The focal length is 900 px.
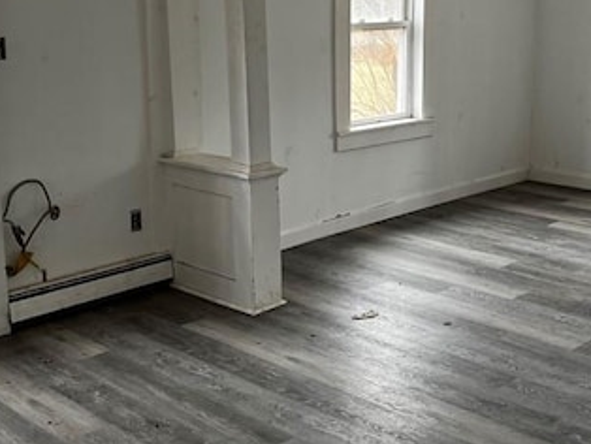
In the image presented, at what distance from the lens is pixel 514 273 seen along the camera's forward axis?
5167mm

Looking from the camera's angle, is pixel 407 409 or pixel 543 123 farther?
pixel 543 123

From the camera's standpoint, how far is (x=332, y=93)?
5800 mm

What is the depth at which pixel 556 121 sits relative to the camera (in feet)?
23.8

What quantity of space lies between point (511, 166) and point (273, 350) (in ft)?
12.5

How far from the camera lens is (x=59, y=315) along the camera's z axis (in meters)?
4.75

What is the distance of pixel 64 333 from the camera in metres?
4.54

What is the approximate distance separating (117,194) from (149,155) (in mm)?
278

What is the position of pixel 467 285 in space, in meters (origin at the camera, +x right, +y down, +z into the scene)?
(0.97, 0.35, 5.01)

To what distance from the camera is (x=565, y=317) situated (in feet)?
14.7

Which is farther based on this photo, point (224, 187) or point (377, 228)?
point (377, 228)

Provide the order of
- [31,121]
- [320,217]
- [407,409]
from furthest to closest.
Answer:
[320,217] > [31,121] > [407,409]

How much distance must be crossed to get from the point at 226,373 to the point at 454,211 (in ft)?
9.89

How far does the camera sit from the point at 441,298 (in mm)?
4829

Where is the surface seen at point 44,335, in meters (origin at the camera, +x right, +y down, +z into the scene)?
(-1.20, 0.54, 4.52)

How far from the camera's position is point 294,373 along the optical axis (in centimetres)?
399

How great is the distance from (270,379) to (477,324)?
1.13 m

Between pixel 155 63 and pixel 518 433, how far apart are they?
273 centimetres

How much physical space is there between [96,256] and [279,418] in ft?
5.72

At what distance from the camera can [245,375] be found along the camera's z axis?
157 inches

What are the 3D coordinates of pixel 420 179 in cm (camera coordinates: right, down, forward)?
(93, -31, 658)

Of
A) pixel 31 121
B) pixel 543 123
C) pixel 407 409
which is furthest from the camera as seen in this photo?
pixel 543 123

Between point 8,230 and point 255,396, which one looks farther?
point 8,230
